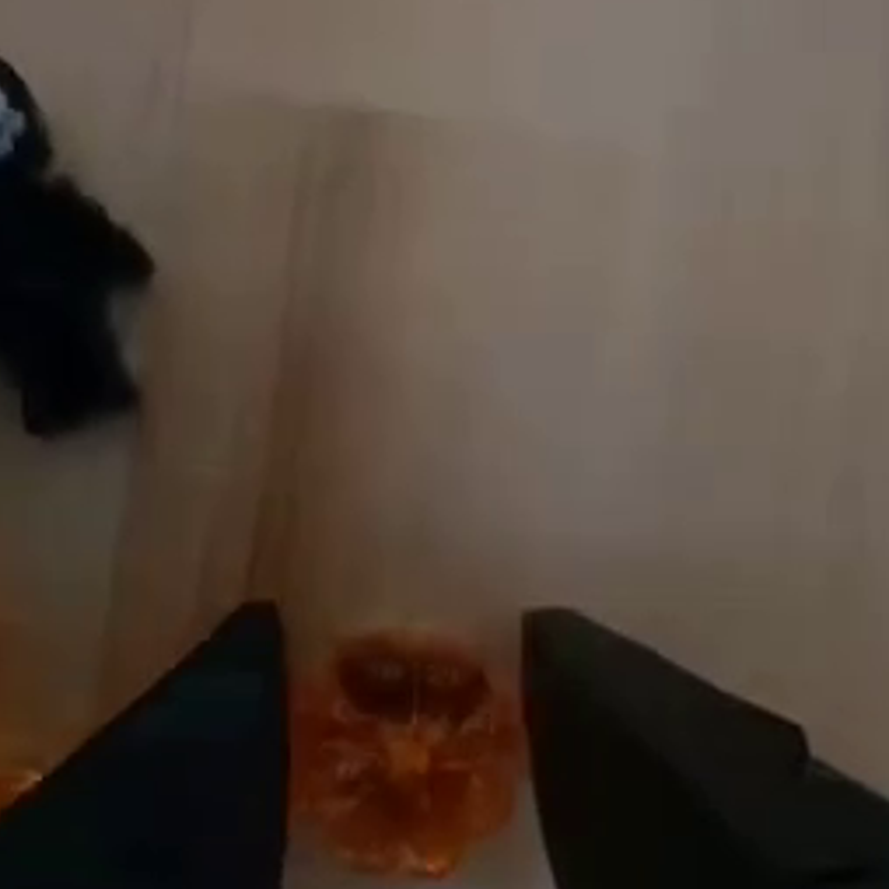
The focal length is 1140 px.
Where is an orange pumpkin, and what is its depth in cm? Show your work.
Pixel: (404, 757)
Edges: (407, 631), (407, 876)
Apparent size = 876 − 631 = 245 px
True size ≈ 2.4 cm
Distance = focal length × true size ÷ apparent size = 1140 × 2.4 ÷ 245 = 11.2 cm
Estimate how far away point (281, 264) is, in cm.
11.3
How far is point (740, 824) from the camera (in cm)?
6.7
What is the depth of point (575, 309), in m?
0.11
